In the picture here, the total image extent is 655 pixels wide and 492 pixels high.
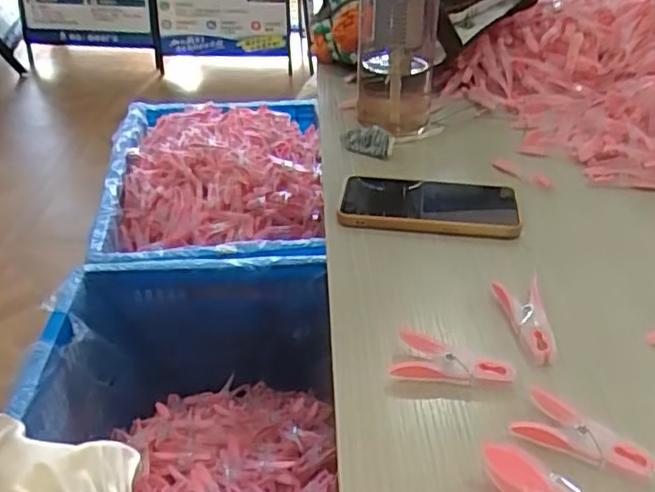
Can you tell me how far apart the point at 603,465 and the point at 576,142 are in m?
0.407

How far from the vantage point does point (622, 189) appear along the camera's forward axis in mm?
590

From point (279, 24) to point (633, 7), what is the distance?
2088 millimetres

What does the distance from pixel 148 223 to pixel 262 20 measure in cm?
170.8

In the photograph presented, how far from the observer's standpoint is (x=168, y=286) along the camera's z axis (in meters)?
1.065

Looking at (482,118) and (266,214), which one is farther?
(266,214)

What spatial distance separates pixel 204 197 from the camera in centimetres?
120.8

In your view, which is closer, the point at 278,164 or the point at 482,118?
the point at 482,118

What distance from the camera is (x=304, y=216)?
123.5 centimetres

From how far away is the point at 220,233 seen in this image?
116.6cm

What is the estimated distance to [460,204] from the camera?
0.563m

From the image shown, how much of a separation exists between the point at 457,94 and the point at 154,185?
71.4 centimetres

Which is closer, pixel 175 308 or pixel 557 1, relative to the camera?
pixel 557 1

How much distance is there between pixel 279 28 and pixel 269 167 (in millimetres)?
1651

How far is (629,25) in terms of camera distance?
2.675 feet

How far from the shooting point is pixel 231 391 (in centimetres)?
115.4

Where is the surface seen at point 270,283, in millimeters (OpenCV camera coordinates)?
(-94, 63, 1062)

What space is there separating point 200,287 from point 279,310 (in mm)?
135

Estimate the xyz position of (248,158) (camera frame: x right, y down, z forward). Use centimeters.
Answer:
(-15.6, -17.6, 128.5)

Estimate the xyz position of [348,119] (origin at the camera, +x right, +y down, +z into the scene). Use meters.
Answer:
(0.025, -0.148, 0.734)

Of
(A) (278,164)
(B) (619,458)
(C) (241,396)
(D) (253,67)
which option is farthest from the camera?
(D) (253,67)

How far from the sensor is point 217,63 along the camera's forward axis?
9.301ft

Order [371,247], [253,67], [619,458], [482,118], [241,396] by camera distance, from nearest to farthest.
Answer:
[619,458] < [371,247] < [482,118] < [241,396] < [253,67]
